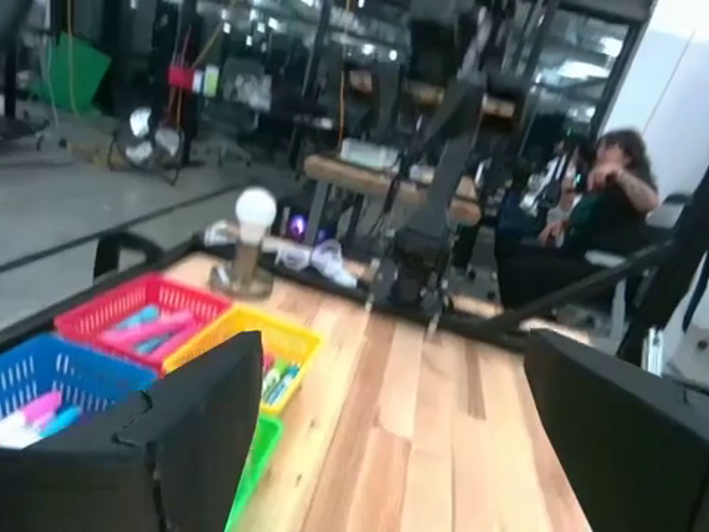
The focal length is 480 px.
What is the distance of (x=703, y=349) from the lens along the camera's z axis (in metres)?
3.097

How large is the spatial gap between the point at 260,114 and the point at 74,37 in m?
2.013

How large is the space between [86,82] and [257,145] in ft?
5.935

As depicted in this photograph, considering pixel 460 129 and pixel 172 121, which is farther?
pixel 172 121

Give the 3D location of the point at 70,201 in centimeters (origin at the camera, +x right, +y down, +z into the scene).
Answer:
(-198.5, -44.8, 332.6)

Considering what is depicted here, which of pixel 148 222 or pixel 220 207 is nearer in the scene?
pixel 148 222

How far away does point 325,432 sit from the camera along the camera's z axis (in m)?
0.483

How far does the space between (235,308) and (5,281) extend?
86.99 inches

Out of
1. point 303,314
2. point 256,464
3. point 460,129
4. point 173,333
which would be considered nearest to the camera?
point 256,464

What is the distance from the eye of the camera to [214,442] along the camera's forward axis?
3.07 inches

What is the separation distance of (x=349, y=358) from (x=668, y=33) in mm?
4077

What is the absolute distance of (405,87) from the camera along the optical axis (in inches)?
18.67

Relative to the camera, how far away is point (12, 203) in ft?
10.012

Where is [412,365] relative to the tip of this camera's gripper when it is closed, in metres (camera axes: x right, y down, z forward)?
(0.069, 0.116, 0.541)

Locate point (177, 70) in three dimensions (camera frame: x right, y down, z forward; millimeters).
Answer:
(-1661, -1840, 4498)

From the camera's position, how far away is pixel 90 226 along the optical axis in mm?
3012

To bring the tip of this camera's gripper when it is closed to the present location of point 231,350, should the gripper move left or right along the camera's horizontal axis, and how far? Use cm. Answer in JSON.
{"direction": "left", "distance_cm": 3.4}

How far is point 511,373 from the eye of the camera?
0.705 m

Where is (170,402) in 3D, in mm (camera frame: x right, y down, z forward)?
(-27, 20, 70)

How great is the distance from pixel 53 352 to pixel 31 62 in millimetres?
5432

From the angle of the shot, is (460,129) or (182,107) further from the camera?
(182,107)

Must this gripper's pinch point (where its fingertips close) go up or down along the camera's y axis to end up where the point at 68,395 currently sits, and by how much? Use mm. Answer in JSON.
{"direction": "down", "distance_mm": 94}

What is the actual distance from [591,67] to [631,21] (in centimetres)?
38.9

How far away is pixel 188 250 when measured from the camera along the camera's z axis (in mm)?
799

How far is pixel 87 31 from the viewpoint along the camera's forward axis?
460.1 cm

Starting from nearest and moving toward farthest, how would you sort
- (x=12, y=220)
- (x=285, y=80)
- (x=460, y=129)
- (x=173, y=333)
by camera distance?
(x=460, y=129), (x=173, y=333), (x=12, y=220), (x=285, y=80)

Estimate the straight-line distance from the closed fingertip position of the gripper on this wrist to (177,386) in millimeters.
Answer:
51
